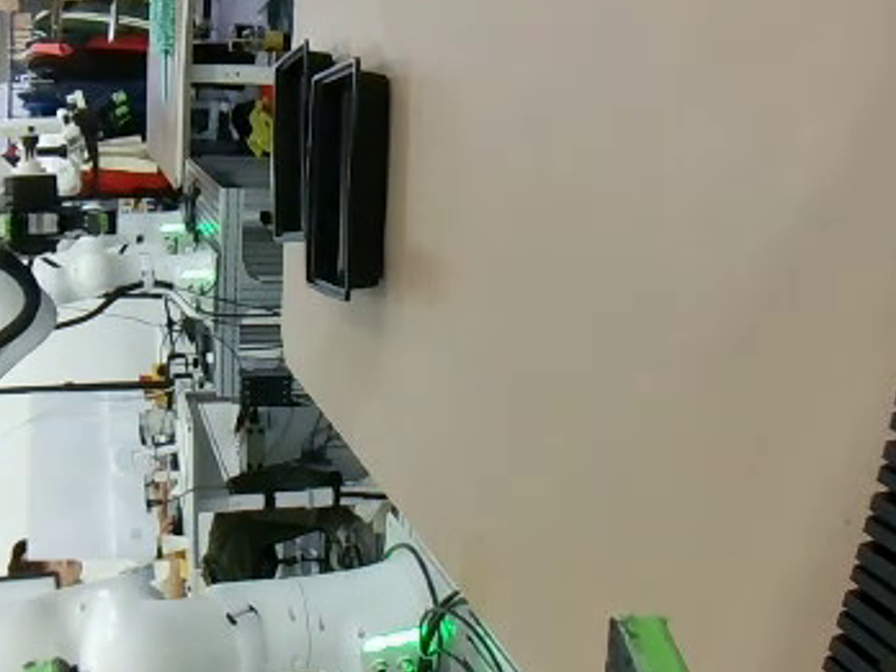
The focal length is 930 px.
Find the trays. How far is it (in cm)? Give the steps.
Location: (348, 178)
Edges: (340, 294), (350, 65)
Apparent span = sqrt((350 - 340)^2 + (294 - 65)^2) = 229 px
Real span ≈ 18.5 cm
Depth = focal length * real span / apparent span = 930 * 18.5 / 229 = 75.1 cm
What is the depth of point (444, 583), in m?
1.01
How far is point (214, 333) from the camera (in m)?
2.62
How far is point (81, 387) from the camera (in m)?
2.86
